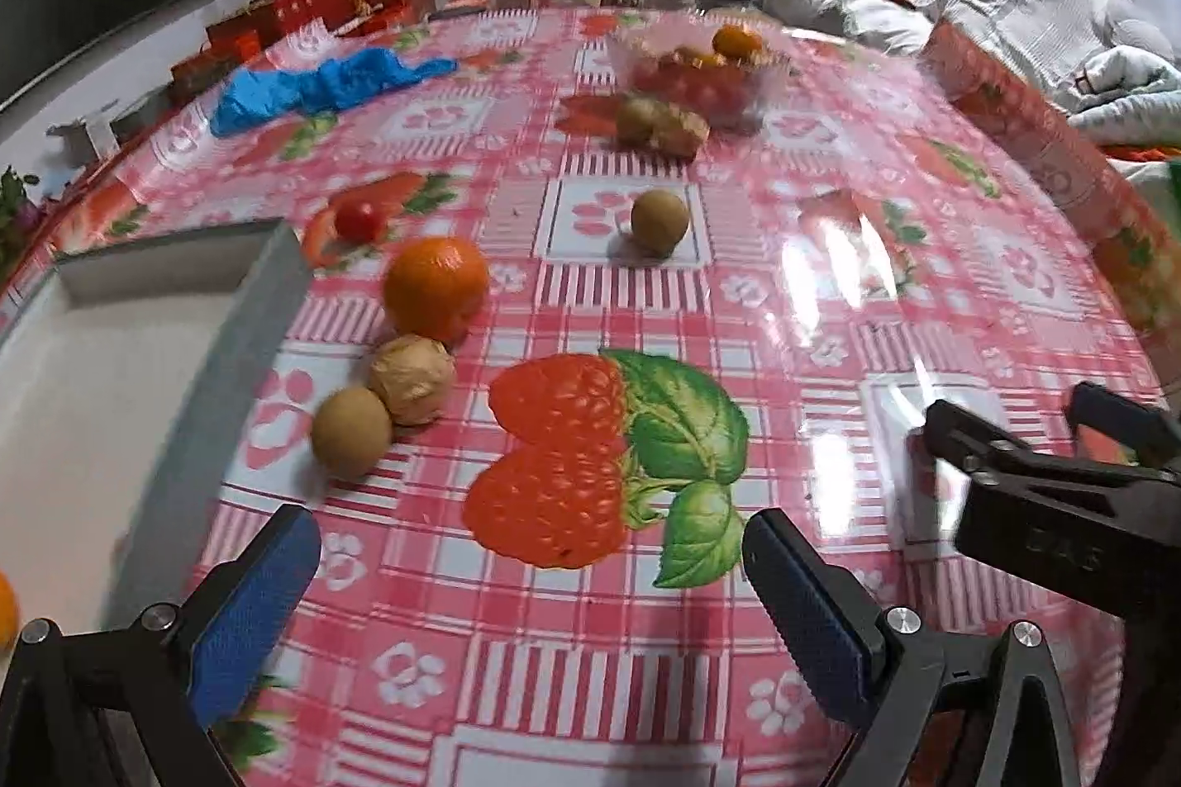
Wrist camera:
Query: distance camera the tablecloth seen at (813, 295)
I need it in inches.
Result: 7.3 in
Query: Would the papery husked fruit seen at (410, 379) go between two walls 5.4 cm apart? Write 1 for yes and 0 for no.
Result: 1
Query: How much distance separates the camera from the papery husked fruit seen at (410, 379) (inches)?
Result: 5.9 in
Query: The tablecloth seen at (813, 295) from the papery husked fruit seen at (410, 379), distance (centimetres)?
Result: 16.1 cm
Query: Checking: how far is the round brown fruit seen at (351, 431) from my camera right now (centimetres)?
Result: 14.0 cm
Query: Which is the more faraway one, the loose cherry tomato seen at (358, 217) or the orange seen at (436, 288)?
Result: the loose cherry tomato
